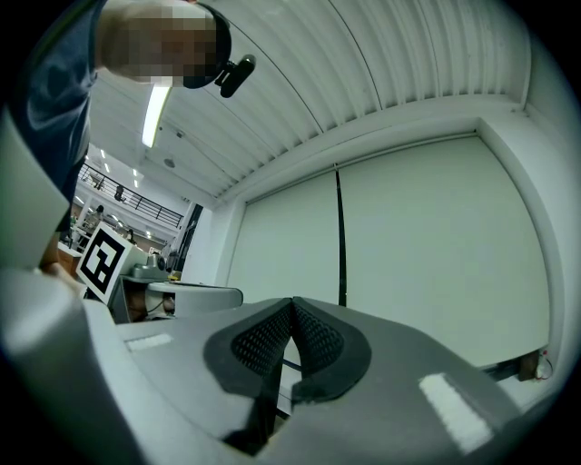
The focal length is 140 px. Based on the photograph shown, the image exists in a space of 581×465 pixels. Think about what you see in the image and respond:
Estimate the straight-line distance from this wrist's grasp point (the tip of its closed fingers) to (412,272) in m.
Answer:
1.084

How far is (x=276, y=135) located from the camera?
154.9cm

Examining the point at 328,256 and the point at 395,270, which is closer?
the point at 395,270

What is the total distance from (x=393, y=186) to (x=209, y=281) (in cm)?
271.0

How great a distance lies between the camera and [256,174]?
2.125 metres

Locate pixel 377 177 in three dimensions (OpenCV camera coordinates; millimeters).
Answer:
(824, -512, 1165)

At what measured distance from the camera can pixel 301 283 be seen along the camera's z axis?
4.028 ft

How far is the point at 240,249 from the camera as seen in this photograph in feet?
6.786

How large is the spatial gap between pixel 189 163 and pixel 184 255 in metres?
4.715

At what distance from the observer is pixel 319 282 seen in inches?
44.68

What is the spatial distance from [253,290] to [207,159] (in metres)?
2.160

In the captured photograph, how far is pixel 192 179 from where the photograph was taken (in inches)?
94.58

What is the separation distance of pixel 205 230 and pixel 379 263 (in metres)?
3.452

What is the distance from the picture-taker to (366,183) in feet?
4.021

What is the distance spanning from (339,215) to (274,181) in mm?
1144

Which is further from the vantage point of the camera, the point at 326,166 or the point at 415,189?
the point at 326,166

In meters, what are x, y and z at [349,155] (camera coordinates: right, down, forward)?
(0.639, -0.828, 1.355)

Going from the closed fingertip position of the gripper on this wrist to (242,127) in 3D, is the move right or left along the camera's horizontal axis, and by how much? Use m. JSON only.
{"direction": "left", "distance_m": 0.620}

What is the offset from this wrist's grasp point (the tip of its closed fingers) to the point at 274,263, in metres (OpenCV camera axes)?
(-0.198, 0.332, 1.418)

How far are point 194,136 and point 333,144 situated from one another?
1.908m

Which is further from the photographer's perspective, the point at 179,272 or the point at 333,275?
the point at 179,272

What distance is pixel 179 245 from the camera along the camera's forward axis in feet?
19.764

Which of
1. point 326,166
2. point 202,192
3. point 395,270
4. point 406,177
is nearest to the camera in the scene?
point 395,270

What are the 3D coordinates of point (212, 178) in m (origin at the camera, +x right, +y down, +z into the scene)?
(-1.567, -1.015, 2.382)

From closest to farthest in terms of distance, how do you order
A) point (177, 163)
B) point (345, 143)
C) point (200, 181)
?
point (345, 143) → point (177, 163) → point (200, 181)

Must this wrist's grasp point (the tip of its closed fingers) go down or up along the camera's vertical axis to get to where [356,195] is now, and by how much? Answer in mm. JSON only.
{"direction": "up", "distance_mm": 389}

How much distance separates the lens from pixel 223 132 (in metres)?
1.480
